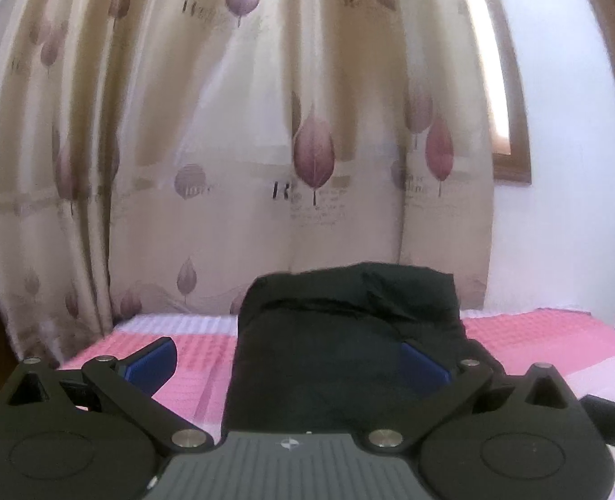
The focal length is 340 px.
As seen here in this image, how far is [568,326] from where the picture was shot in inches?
23.93

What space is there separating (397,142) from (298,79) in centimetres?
24.8

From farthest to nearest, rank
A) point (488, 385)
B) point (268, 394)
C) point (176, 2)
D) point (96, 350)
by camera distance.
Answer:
point (176, 2) > point (96, 350) > point (268, 394) > point (488, 385)

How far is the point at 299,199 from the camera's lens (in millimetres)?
668

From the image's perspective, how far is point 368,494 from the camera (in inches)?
1.73

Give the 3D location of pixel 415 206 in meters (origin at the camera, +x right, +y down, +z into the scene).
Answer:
(0.229, -0.092, 0.686)

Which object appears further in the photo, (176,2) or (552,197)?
(552,197)

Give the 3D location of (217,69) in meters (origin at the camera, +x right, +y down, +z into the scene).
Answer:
(-0.203, -0.422, 0.684)

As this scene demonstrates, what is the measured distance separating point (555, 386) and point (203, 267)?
761 millimetres

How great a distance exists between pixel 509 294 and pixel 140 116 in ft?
3.263

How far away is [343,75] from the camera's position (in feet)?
2.150

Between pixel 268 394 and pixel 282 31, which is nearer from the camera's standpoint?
pixel 268 394

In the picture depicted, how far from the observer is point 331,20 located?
0.620 meters

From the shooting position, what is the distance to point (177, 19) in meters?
0.616

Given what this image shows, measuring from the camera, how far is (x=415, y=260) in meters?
0.721

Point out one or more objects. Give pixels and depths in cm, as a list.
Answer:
- pink checked bed (540, 335): 58.6 cm
- beige curtain (248, 141): 71.1 cm

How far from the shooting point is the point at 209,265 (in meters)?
0.763

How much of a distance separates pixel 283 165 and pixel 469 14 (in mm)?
647
